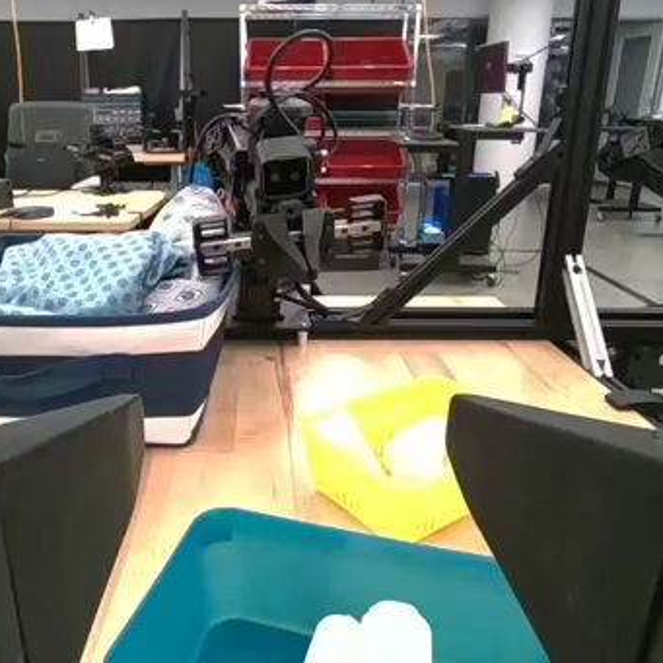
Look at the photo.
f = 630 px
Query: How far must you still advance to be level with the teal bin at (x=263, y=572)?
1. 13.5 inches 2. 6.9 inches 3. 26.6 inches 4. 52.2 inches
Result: 2.
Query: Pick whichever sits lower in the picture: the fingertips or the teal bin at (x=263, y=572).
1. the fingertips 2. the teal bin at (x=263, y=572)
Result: 2.
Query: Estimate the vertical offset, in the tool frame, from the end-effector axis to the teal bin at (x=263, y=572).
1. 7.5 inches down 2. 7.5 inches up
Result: 1.
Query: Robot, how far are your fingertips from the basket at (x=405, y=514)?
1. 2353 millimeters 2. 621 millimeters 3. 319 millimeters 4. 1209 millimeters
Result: 3.
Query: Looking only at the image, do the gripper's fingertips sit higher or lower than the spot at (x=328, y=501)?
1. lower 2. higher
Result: 2.
